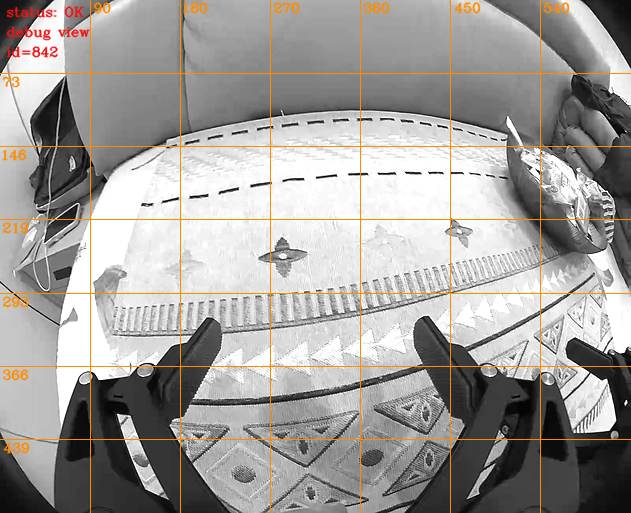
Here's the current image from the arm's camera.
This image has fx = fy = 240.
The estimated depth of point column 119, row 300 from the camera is 19 cm.
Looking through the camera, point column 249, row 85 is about 30 cm away.
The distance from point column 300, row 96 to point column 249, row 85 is 8 cm.
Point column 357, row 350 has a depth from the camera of 18 cm.
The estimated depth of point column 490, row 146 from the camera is 36 cm.
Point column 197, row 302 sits 19 cm from the camera.
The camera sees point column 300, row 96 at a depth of 33 cm.
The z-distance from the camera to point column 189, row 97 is 29 cm.
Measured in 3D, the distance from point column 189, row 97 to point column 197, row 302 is 32 cm.
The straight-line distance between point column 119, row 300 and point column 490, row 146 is 64 cm.
